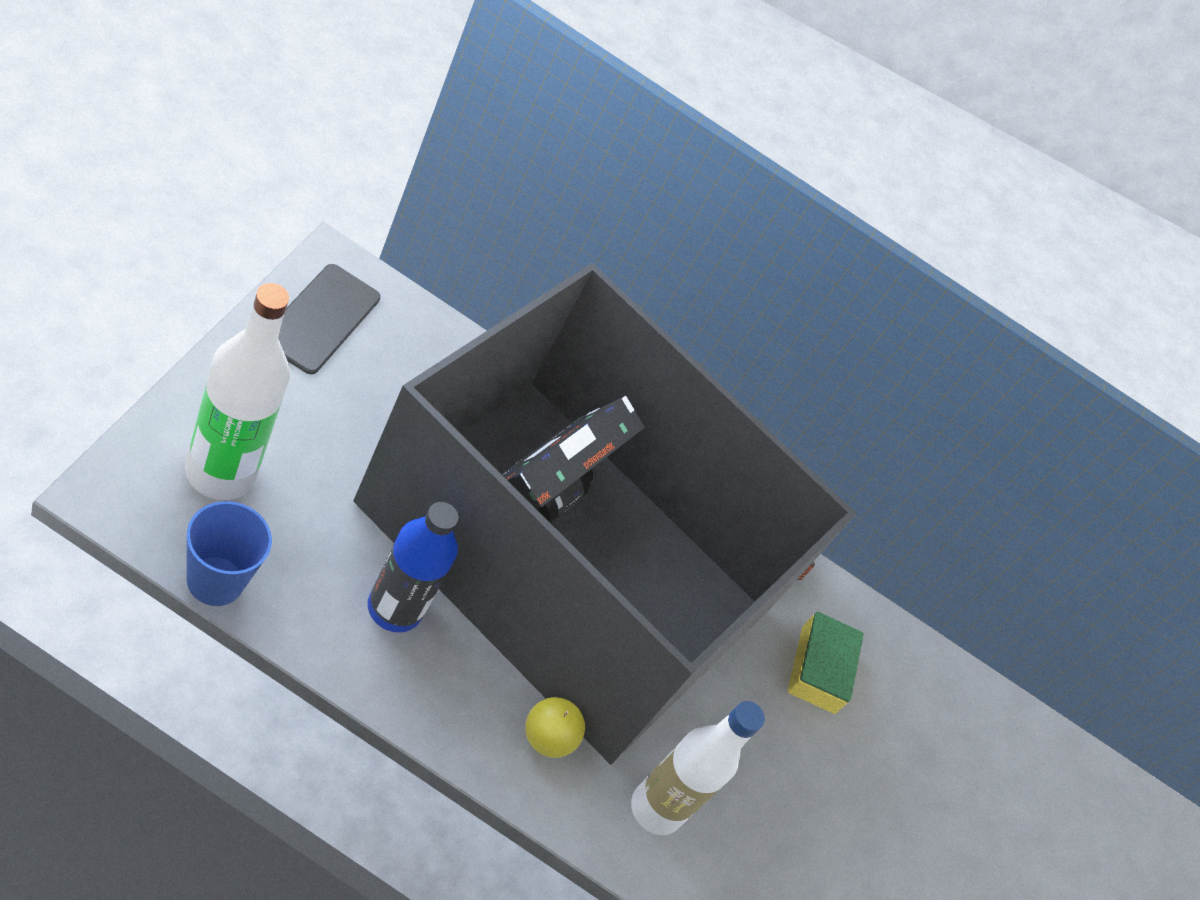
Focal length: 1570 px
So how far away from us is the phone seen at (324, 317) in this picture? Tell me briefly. 1.83 metres.
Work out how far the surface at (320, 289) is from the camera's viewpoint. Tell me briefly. Close to 1.85 metres.
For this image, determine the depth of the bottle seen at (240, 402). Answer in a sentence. It's roughly 1.52 metres from the lens.
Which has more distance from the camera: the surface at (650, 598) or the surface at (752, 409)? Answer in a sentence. The farther one is the surface at (752, 409).
